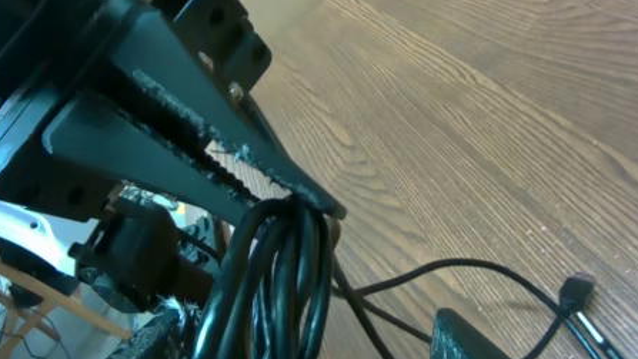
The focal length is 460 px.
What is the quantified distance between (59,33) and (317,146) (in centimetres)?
47.9

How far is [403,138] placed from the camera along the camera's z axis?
20.46 inches

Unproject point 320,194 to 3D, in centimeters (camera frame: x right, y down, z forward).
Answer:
(0.0, 0.4, 12.5)

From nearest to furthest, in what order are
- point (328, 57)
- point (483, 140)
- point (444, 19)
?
point (483, 140), point (444, 19), point (328, 57)

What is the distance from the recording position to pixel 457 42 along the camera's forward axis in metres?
0.577

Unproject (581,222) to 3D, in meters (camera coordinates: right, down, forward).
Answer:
(0.196, 0.032, 0.345)

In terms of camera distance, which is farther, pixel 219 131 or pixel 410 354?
pixel 410 354

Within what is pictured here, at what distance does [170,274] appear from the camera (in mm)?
434

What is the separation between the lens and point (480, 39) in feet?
1.818

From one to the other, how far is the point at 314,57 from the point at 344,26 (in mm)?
79

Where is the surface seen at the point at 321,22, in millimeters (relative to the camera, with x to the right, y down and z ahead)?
(6, -298, 862)

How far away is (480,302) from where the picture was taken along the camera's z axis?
1.157ft

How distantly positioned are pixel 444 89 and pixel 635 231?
0.874 ft

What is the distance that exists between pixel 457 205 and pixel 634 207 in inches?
5.35

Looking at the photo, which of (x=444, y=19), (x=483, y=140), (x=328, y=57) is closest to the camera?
(x=483, y=140)

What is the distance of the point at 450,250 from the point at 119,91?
31.9 centimetres

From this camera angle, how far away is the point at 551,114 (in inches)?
16.65

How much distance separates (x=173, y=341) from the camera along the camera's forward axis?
78 millimetres

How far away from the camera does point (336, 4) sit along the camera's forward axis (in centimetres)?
87.2

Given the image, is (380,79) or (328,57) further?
(328,57)

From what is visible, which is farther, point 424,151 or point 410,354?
point 424,151

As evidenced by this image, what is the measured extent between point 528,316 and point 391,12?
21.42 inches

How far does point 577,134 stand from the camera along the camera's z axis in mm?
394
